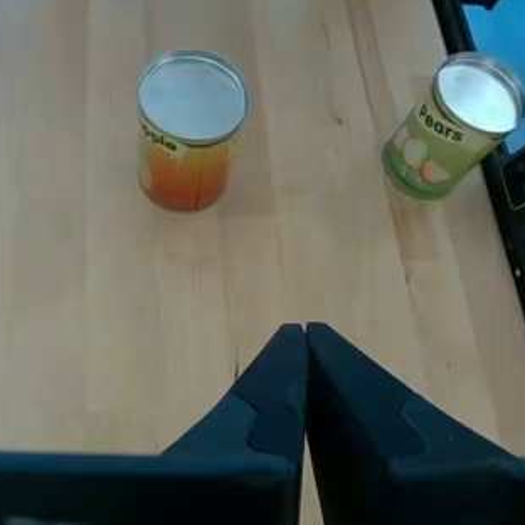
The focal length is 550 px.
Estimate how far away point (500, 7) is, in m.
1.780
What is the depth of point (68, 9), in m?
0.459
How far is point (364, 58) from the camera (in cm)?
49.6
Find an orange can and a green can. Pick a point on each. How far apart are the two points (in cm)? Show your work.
Orange can: at (194, 93), depth: about 33.3 cm
Green can: at (470, 111), depth: about 36.3 cm
Difference in the image plane: about 18.2 cm
Depth difference = 36.3 - 33.3 = 3.0 cm
Total distance = sqrt(difference in the image plane^2 + depth difference^2) = sqrt(18.2^2 + 3.0^2) = 18.4 cm
